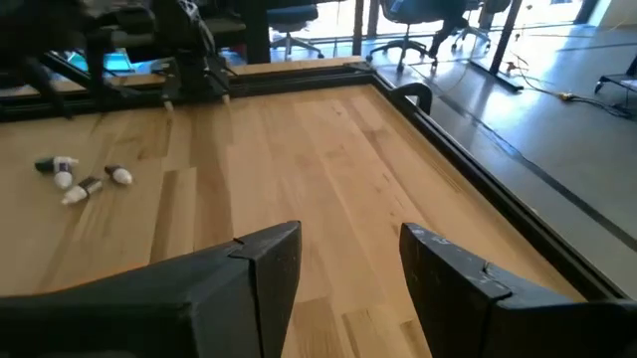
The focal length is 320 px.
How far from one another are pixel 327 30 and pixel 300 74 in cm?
296.6

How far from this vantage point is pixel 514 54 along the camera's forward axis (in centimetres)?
336.0

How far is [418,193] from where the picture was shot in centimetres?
42.5

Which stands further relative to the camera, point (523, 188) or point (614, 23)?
point (614, 23)

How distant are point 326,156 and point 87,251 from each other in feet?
1.043

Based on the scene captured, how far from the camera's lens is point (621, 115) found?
8.041ft

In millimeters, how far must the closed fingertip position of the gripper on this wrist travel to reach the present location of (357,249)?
251

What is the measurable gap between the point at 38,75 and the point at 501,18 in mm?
3823

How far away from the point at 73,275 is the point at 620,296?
52.2 centimetres

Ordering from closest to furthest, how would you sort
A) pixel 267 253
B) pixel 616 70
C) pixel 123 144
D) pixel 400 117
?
pixel 267 253
pixel 123 144
pixel 400 117
pixel 616 70

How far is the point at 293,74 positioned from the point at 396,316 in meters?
0.565

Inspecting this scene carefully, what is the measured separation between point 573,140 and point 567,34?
2.713 metres

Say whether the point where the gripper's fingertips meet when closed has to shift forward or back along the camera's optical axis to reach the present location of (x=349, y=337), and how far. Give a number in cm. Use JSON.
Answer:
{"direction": "forward", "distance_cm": 16.6}

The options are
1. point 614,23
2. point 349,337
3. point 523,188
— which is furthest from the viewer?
point 614,23

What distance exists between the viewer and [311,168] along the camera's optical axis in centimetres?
46.7

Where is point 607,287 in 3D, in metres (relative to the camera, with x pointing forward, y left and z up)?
(0.302, -0.267, -0.103)

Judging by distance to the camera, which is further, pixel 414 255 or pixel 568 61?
pixel 568 61

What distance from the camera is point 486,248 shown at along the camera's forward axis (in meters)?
0.354

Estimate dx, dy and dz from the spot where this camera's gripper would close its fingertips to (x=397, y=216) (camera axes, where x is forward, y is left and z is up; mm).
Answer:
(283, -78, -27)

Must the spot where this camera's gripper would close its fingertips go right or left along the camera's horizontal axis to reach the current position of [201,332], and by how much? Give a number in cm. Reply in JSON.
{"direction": "left", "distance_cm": 2.6}

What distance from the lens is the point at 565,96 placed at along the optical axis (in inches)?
104.69

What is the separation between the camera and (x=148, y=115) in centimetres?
58.4

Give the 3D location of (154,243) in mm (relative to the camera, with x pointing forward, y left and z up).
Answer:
(354, 187, -71)

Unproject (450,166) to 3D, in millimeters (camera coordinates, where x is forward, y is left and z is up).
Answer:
(472, -184, 18)

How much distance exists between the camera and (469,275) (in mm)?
68

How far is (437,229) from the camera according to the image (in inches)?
14.81
